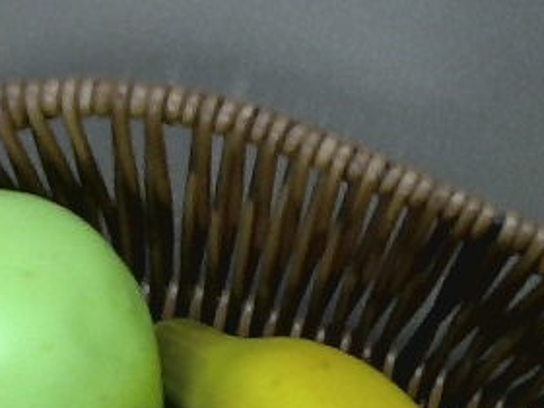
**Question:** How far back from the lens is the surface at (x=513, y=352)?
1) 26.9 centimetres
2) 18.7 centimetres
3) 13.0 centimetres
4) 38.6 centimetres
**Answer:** 2

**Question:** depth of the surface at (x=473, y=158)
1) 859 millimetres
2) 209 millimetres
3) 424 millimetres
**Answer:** 2

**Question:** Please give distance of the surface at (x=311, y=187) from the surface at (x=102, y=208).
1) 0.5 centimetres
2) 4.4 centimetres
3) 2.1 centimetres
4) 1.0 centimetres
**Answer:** 2

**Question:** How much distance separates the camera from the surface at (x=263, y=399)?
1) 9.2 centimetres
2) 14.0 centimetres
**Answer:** 2

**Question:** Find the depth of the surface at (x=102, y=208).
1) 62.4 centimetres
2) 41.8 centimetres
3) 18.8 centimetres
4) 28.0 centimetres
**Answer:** 3

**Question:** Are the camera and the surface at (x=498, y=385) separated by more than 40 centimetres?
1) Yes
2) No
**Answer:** 2

